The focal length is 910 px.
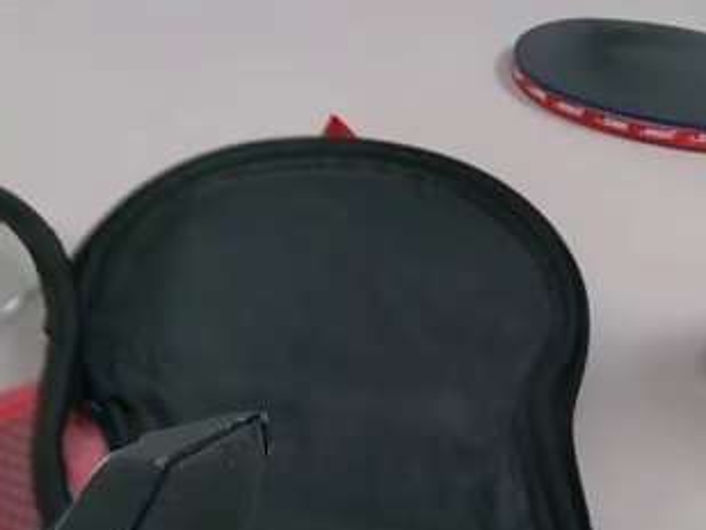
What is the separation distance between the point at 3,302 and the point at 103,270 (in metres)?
0.035

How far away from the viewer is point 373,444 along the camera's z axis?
254 mm

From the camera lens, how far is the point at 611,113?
454 mm

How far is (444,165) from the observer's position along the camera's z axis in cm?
38.0

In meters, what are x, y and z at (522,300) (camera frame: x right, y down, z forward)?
(0.059, 0.012, 0.309)

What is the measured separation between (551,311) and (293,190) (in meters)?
0.119

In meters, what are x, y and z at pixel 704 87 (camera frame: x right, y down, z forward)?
(0.193, -0.098, 0.486)

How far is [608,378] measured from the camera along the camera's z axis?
0.290m

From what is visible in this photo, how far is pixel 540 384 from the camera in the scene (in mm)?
274

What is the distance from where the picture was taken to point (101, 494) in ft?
0.246

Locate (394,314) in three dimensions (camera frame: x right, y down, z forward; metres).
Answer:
(0.014, 0.017, 0.302)

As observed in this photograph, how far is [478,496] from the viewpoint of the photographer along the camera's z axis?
239 mm

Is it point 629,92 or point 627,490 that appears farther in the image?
point 629,92

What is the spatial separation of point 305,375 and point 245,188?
0.374ft

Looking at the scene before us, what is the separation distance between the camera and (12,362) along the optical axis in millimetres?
297

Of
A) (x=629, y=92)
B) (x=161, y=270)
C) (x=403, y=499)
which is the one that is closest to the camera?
(x=403, y=499)

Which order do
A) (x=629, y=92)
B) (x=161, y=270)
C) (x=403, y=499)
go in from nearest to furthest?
(x=403, y=499), (x=161, y=270), (x=629, y=92)

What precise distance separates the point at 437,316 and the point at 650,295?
0.088 meters

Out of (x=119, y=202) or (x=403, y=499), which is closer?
(x=403, y=499)

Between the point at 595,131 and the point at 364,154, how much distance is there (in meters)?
0.135

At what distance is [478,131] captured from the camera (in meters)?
0.450

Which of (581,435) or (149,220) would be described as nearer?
(581,435)

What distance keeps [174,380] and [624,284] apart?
16.9cm
